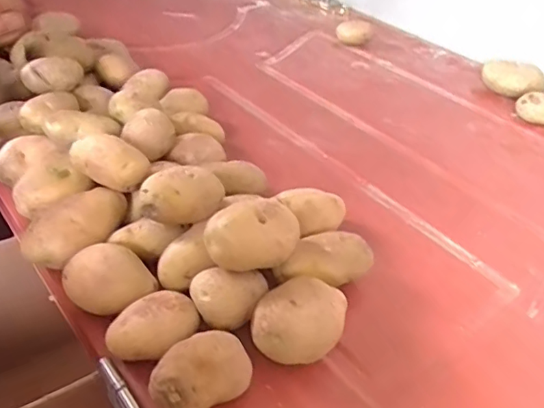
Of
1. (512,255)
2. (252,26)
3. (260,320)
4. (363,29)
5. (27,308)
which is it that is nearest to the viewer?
(260,320)

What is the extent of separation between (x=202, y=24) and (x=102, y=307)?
879mm

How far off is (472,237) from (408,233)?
2.64 inches

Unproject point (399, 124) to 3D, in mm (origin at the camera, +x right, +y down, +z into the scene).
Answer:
(172, -107, 716)

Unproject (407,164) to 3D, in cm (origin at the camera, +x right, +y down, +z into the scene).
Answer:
(16.0, -4.6, 62.9)

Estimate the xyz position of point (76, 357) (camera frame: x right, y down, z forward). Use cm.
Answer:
(-31.5, 24.7, 86.0)

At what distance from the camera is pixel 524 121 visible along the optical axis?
0.747 metres

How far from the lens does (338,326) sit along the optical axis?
401 mm

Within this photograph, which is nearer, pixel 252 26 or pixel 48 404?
pixel 48 404

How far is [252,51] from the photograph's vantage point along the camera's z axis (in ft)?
3.312

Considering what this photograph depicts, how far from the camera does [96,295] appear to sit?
0.421m

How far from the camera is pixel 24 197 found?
0.506m

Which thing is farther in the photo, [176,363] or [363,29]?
[363,29]

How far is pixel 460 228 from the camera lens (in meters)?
0.558

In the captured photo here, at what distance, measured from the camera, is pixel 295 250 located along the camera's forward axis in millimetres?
454

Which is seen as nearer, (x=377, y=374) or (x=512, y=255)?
(x=377, y=374)

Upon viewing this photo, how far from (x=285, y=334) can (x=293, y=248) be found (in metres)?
0.080

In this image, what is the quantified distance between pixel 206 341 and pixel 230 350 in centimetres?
1.9

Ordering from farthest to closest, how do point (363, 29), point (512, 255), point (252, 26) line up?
point (252, 26)
point (363, 29)
point (512, 255)

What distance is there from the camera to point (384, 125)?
2.312ft

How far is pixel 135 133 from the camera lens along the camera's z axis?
51.3 centimetres

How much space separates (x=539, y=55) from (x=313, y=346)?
0.812m

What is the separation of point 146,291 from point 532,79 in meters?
0.643
